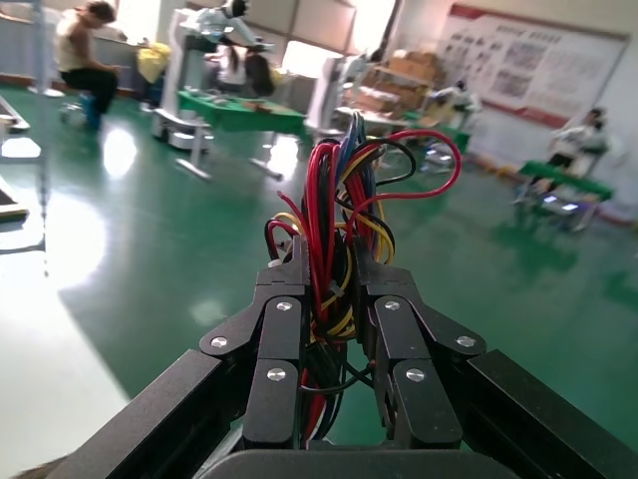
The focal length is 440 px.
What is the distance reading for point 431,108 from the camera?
7785mm

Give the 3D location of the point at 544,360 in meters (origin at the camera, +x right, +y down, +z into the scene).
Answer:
(1.434, 0.772, 2.799)

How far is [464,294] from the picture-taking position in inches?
132.02

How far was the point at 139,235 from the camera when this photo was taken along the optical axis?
272.7 cm

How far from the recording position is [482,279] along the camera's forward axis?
3.675 metres

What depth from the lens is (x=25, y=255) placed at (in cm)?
164.2

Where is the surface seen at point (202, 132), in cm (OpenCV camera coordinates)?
(-114.5, -105.3, 424.4)

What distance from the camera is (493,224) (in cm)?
511.7

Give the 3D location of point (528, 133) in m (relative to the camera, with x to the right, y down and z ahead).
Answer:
(3.266, -1.655, 6.900)

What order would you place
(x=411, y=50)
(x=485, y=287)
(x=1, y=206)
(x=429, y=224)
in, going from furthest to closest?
(x=411, y=50) → (x=429, y=224) → (x=485, y=287) → (x=1, y=206)

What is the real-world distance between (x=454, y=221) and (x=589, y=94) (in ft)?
10.900

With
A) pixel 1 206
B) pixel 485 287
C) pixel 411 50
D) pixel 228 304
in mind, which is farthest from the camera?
pixel 411 50

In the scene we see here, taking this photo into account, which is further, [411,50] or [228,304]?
[411,50]

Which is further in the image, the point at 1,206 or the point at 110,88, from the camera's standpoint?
the point at 110,88

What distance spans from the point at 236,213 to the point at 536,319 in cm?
240.5

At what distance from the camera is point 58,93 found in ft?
14.965

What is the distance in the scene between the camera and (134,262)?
2.414 m

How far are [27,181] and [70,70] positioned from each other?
5.796ft

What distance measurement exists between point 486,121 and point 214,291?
6.337 meters

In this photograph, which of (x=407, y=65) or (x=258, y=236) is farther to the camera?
(x=407, y=65)

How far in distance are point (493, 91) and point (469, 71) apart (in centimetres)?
55.5

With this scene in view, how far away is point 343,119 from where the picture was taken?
23.272ft

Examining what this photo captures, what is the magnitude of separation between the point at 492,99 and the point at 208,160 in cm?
501.7
